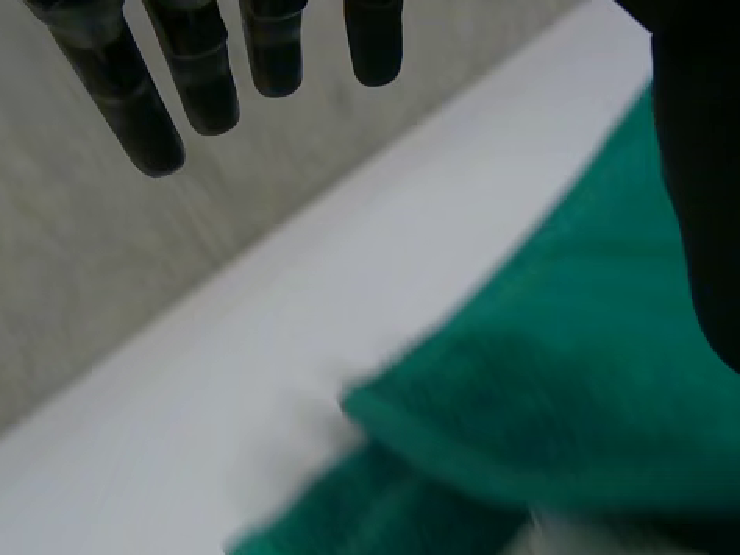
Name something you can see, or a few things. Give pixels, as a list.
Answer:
- towel [581,395]

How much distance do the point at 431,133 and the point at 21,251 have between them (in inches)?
16.60

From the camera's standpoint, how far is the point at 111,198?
585 millimetres

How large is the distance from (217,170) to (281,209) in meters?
0.077

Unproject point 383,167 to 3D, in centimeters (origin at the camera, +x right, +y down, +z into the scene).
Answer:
(1.5, -11.6, 65.5)

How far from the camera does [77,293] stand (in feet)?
1.886

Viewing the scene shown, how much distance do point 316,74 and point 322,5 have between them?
73mm

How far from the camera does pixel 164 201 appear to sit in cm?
60.7

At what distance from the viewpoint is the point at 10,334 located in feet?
1.807

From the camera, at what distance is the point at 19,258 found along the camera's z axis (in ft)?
1.810

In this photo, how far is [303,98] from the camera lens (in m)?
0.669

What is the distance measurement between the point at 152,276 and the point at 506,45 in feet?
1.726

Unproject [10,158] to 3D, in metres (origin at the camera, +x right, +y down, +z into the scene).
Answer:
(-0.311, -0.103, 0.544)

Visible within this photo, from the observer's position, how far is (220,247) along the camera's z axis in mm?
637

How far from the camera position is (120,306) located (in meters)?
0.594
